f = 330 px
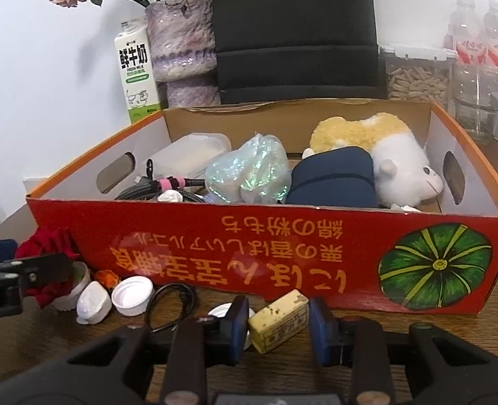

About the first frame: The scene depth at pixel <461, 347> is 65 millimeters.
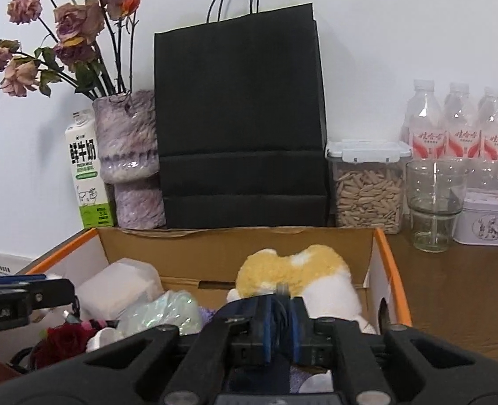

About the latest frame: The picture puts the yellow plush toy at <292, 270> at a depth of 277 millimeters.
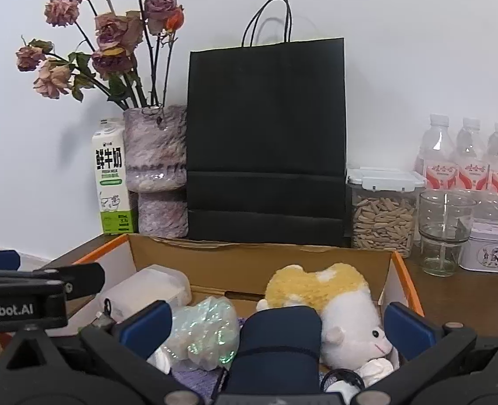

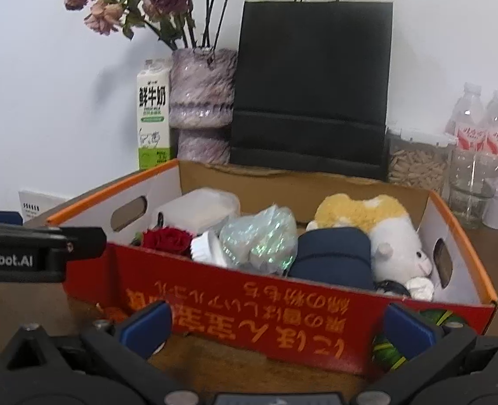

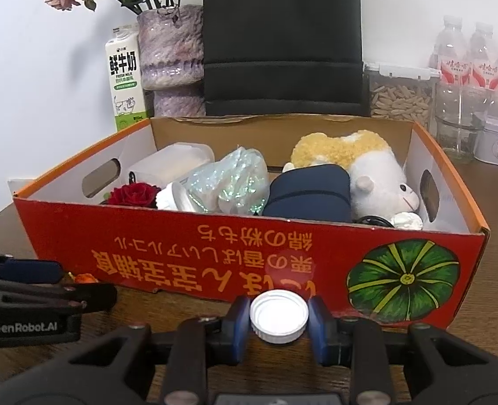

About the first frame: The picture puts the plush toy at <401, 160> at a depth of 240 millimeters.
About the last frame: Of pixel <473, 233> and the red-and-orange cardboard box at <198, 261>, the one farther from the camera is the red-and-orange cardboard box at <198, 261>.
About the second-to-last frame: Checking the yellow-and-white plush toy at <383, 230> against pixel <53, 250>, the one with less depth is pixel <53, 250>.
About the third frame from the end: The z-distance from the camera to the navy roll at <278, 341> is 235 millimeters.
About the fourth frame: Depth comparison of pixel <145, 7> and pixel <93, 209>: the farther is pixel <145, 7>.
